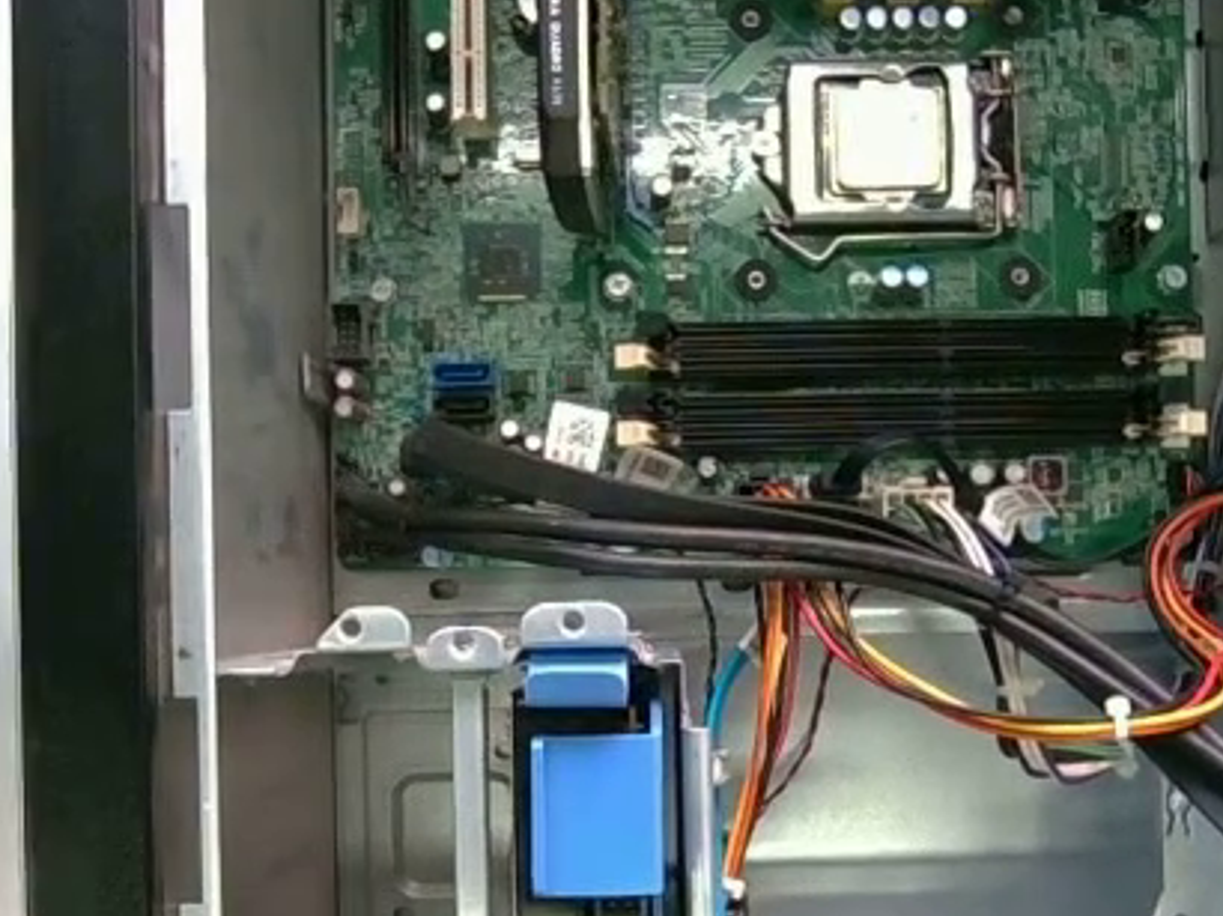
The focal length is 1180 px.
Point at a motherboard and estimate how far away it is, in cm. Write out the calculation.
Pixel: (744, 180)
Opposite edges: (335, 216), (1188, 216)
Apparent size = 1188 - 335 = 853 px
Real size: about 24.2 cm
Depth = focal length * real size / apparent size = 1180 * 24.2 / 853 = 33.5 cm
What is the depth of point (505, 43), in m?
0.332
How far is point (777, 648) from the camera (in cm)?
27.5
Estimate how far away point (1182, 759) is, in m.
0.253
